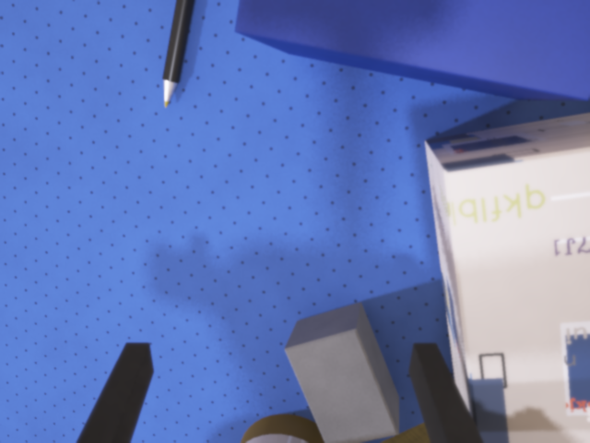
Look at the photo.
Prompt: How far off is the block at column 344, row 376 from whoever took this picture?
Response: approximately 19.1 cm

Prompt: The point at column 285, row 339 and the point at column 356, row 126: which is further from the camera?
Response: the point at column 285, row 339

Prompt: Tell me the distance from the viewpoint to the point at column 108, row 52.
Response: approximately 20.8 cm

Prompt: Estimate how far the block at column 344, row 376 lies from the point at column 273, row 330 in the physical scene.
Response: approximately 4.6 cm

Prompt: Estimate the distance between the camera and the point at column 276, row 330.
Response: approximately 22.4 cm

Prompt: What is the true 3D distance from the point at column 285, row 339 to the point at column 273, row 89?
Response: approximately 11.3 cm

